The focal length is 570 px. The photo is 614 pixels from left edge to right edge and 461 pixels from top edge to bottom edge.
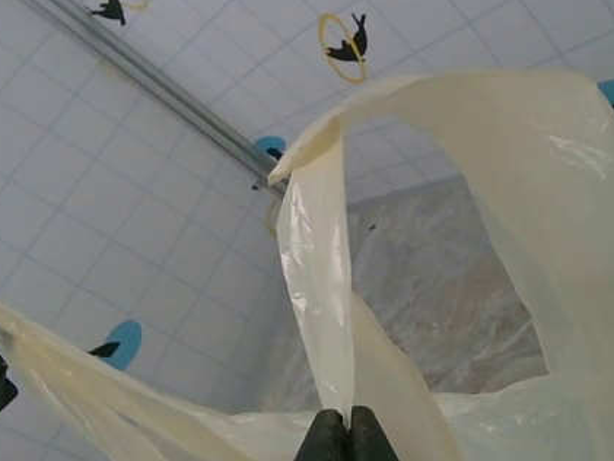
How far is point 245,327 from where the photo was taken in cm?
97.4

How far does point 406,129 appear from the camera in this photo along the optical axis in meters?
0.78

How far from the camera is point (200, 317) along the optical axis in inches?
36.63

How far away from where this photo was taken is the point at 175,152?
943 millimetres

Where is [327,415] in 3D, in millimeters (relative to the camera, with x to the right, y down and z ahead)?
(3, 28, 87)

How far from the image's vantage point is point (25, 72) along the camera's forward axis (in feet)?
2.71

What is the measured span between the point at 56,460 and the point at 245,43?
62.1 cm

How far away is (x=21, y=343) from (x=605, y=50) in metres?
0.56

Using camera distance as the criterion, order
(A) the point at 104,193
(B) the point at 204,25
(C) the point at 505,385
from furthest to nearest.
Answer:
(A) the point at 104,193, (B) the point at 204,25, (C) the point at 505,385

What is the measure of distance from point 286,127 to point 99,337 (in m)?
0.42

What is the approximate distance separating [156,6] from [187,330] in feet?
1.58

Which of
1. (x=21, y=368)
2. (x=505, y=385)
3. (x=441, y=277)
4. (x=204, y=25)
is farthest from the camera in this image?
(x=204, y=25)

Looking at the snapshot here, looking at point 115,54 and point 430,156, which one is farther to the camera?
point 115,54

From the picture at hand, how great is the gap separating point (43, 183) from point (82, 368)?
0.60 meters

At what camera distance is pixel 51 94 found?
0.84 meters

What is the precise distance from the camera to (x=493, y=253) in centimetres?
64.6

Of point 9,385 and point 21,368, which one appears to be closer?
point 21,368

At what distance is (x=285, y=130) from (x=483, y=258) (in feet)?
1.32

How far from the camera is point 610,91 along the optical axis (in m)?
0.59

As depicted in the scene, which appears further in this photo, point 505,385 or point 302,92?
point 302,92

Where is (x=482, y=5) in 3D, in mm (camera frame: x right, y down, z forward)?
(177, -228, 567)

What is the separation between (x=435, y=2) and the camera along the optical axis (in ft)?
1.93

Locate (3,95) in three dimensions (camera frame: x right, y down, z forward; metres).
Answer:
(-0.421, -0.188, 0.808)
